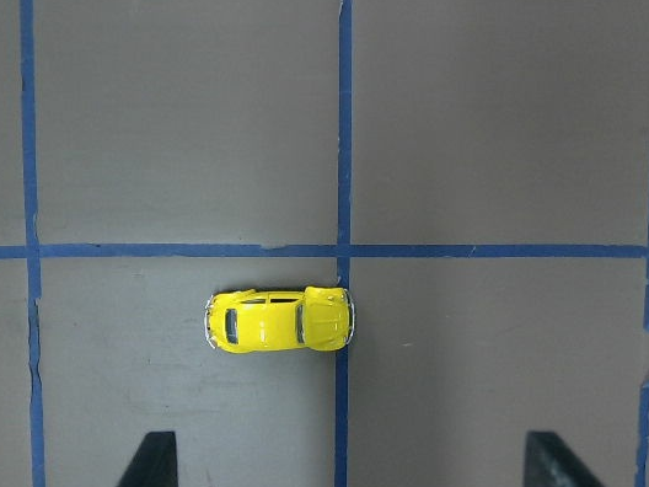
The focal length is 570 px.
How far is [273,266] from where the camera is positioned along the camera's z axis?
44.4cm

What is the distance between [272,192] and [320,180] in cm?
3.8

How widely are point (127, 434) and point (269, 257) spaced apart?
0.181 meters

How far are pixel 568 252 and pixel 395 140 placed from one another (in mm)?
161

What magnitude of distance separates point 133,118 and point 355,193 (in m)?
0.180

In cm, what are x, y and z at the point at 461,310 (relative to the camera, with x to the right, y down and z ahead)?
(10.7, 5.3, 45.1)

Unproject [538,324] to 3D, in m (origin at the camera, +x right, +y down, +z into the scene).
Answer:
(0.168, 0.063, 0.454)

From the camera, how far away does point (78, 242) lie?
0.435m

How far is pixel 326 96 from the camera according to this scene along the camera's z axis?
435 millimetres

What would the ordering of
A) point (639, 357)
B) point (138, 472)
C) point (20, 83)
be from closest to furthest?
point (138, 472) → point (20, 83) → point (639, 357)

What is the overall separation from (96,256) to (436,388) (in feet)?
0.941

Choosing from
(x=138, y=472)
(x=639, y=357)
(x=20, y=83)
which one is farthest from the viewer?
(x=639, y=357)

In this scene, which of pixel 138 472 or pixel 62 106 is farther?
pixel 62 106

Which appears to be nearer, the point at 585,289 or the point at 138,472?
the point at 138,472

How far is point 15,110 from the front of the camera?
0.426 meters

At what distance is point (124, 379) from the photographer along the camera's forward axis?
44.5 cm

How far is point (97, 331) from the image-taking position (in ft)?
1.447

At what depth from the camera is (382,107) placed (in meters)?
0.437

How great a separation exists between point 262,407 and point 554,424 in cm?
23.3

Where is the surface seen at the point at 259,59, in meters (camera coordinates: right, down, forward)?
(-0.049, -0.140, 0.431)

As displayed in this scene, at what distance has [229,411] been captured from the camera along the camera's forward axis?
0.450 meters

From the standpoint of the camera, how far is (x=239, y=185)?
1.435ft

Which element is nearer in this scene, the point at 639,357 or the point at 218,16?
the point at 218,16
